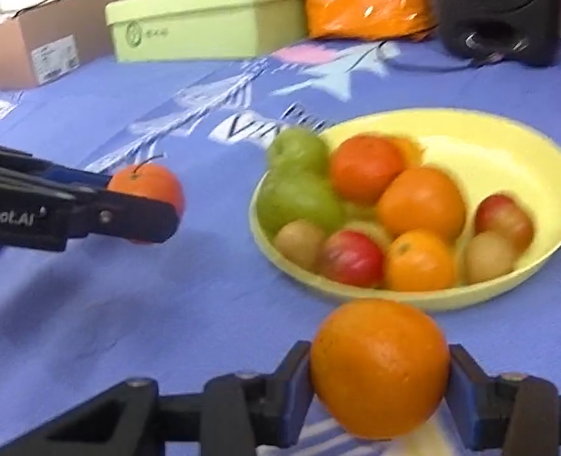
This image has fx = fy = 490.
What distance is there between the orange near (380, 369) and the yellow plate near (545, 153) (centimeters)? around 22 cm
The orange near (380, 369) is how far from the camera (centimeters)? around 12 cm
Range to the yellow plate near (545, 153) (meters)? around 0.27 m
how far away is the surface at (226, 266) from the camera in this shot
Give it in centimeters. around 26 cm
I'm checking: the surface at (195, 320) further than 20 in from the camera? no
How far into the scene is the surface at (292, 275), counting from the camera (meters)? around 0.23 m
